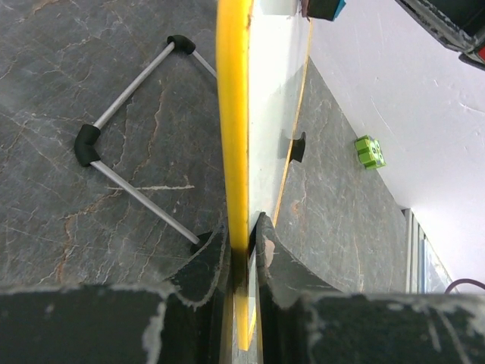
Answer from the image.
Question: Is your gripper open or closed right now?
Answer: Closed, or nearly so

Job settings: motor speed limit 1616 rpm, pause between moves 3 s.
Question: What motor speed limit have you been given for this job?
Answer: 1616 rpm

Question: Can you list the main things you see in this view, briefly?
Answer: Black gripper fingers, yellow-edged white panel, grey rods with black connectors, green block, grey surface, white wall

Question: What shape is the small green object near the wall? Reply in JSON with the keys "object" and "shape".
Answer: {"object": "small green object", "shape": "cube"}

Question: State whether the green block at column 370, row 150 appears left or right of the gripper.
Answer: Going by the photo, right.

